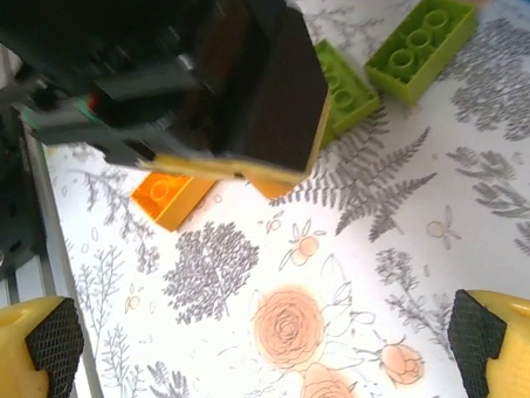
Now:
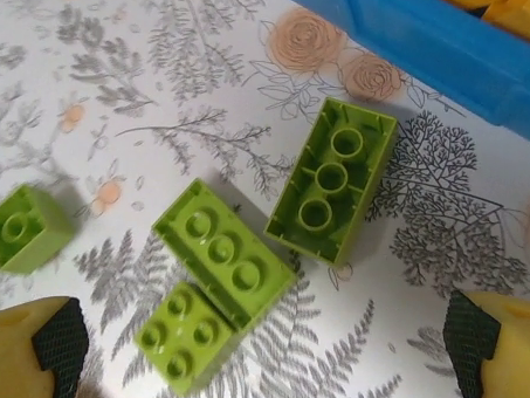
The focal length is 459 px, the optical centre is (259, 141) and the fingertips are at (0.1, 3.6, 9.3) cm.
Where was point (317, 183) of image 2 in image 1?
[408, 42]
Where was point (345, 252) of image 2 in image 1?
[417, 87]
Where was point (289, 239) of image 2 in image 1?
[380, 70]
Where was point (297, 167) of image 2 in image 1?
[396, 31]
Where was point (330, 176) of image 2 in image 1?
[418, 38]
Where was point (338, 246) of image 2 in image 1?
[412, 76]
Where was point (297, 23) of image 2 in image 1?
out of view
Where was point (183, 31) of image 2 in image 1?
out of view
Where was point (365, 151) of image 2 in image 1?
[447, 27]
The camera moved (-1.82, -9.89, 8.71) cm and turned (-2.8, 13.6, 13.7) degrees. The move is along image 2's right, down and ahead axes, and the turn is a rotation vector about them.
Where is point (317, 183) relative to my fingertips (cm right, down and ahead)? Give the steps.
Match in image 1: (408, 42)
Lens distortion: small
With the camera's turn undone = (408, 42) rotated by (2.8, -13.6, -13.7) degrees = (267, 4)
Shift in y = 4 - 183 = -179 px
Pixels from centre = 4 - 141 = -137 px
Depth = (focal length * move down - pixels from centre * move ahead) / shift = (459 * (-9.89) - (-137) * 8.71) / (-179) = (-4539.51 - (-1193.27)) / (-179) = -3346.24 / (-179) = 18.7 cm
Right of the camera = (x - centre x) * depth / focal length = (317 - 259) * 18.7 / 459 = 2.4 cm
Down from the camera = (y - centre y) * depth / focal length = (183 - 141) * 18.7 / 459 = 1.7 cm
From the fingertips = (right, down, depth) - fingertips = (2.4, 1.7, 18.7) - (0.1, 3.6, 9.3) = (2.3, -1.9, 9.4) cm
Between the fingers? no
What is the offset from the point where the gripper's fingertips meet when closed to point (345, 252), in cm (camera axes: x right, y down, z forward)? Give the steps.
Match in image 1: (417, 87)
Lens distortion: small
With the camera's turn undone = (417, 87) rotated by (2.8, -13.6, -13.7) degrees = (285, 45)
Shift in y = 45 - 252 = -207 px
Pixels from centre = 45 - 141 = -96 px
Depth = (focal length * move down - pixels from centre * move ahead) / shift = (459 * (-9.89) - (-96) * 8.71) / (-207) = (-4539.51 - (-836.16)) / (-207) = -3703.35 / (-207) = 17.9 cm
Right of the camera = (x - centre x) * depth / focal length = (345 - 259) * 17.9 / 459 = 3.4 cm
Down from the camera = (y - centre y) * depth / focal length = (252 - 141) * 17.9 / 459 = 4.3 cm
From the fingertips = (right, down, depth) - fingertips = (3.4, 4.3, 17.9) - (0.1, 3.6, 9.3) = (3.3, 0.7, 8.6) cm
Between the fingers? no
